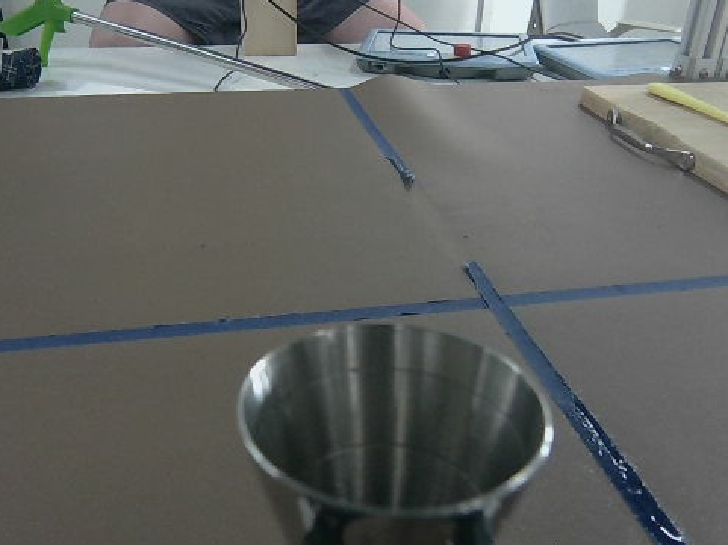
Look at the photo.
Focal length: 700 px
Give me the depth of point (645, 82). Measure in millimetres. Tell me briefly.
From the lens, point (645, 82) is about 732 millimetres away.
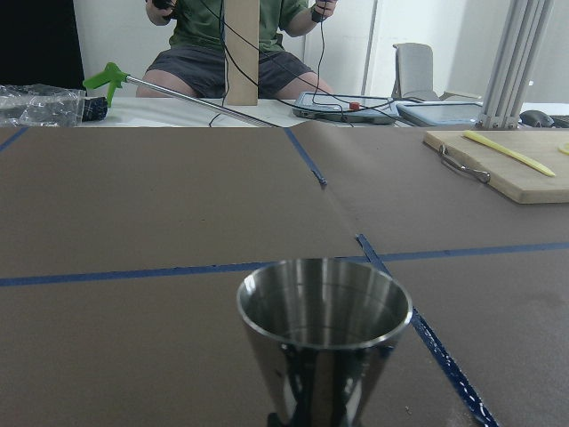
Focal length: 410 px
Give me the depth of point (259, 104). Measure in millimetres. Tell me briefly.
From the lens, point (259, 104) is about 1291 millimetres away.
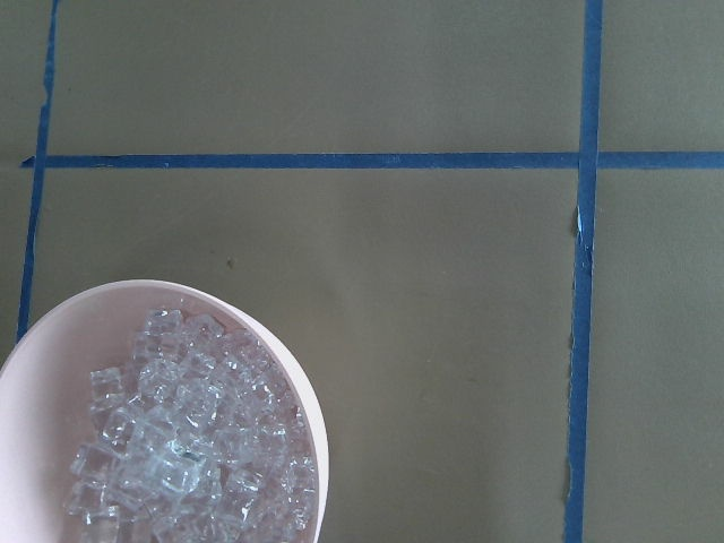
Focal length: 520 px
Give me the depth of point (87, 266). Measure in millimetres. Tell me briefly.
From the lens, point (87, 266) is about 400 millimetres away.
